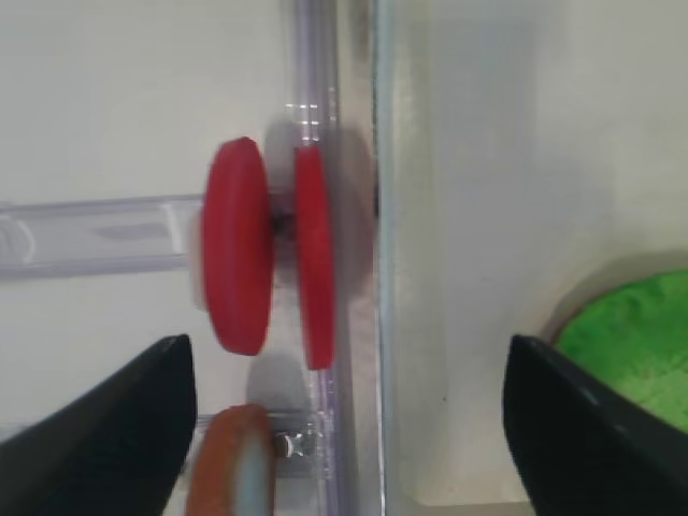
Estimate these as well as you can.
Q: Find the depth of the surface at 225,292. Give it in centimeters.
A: 15.9
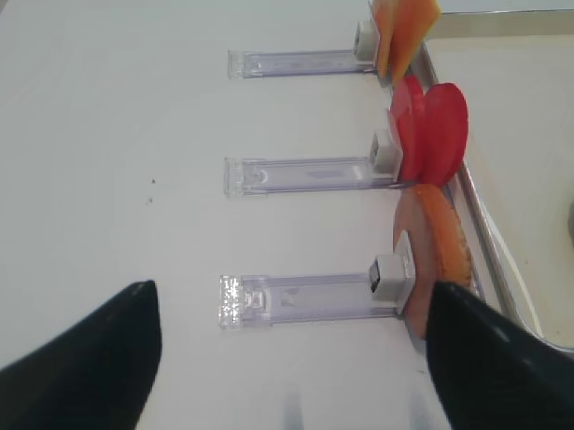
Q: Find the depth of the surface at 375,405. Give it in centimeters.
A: 29.5
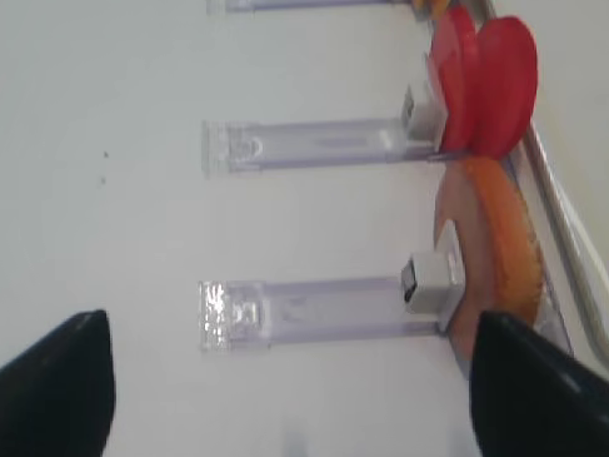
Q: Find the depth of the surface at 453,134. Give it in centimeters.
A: 34.6
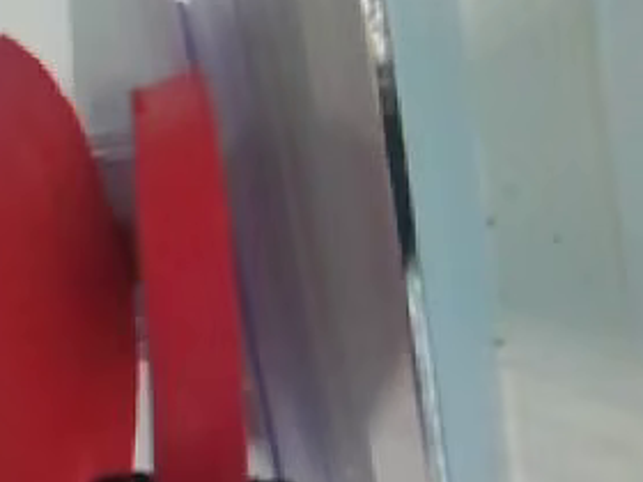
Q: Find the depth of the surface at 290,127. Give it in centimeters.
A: 17.2
